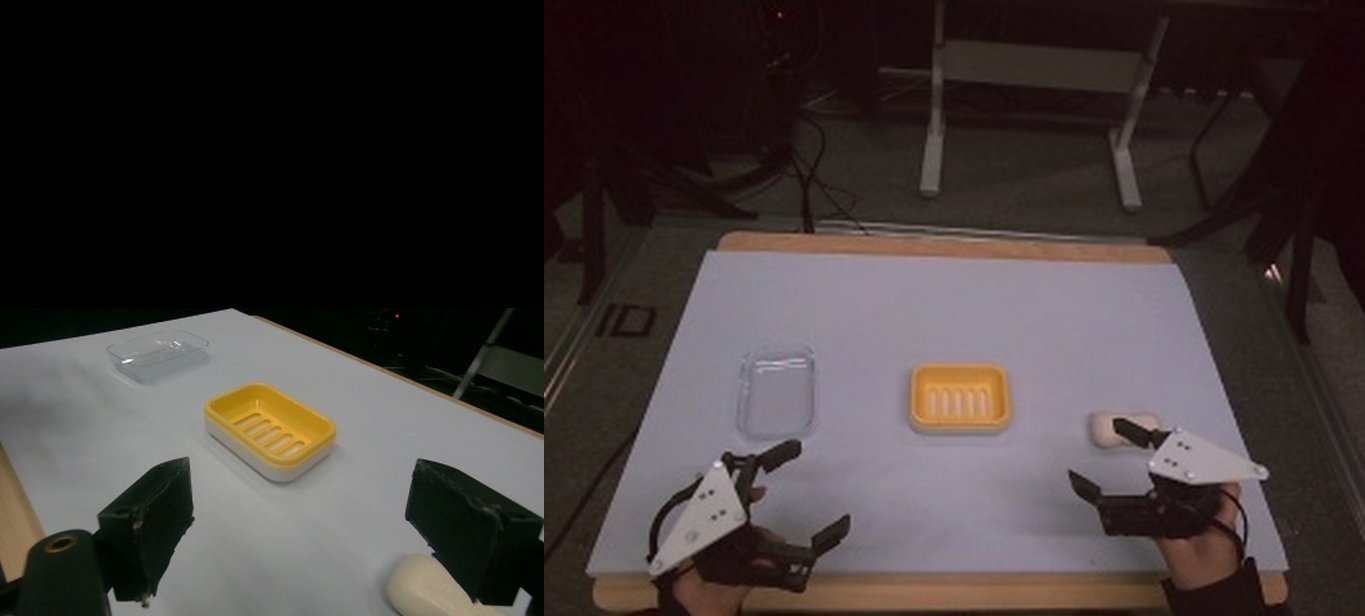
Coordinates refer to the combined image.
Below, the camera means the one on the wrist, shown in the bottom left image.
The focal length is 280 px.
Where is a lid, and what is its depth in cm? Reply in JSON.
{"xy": [159, 352], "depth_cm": 46.8}
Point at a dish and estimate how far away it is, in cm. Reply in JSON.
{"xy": [270, 430], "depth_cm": 32.1}
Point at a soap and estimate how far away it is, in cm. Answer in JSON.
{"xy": [426, 590], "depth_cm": 17.7}
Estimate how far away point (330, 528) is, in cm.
24.4
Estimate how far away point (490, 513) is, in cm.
6.3
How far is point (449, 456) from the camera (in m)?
0.331
